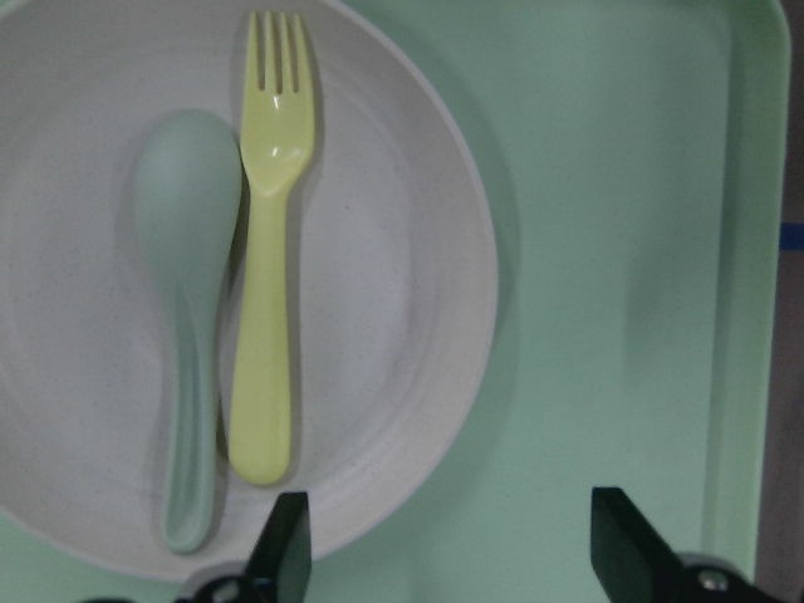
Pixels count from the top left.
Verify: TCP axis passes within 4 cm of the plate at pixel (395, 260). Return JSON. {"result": false}
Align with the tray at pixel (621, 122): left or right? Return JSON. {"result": "right"}
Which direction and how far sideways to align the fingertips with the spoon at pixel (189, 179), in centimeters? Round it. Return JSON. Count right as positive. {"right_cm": -8}
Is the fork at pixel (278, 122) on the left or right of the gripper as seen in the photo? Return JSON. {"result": "left"}
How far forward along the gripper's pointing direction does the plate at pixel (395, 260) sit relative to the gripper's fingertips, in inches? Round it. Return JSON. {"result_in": 2}
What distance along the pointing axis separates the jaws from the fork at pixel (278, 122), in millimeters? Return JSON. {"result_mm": 49}
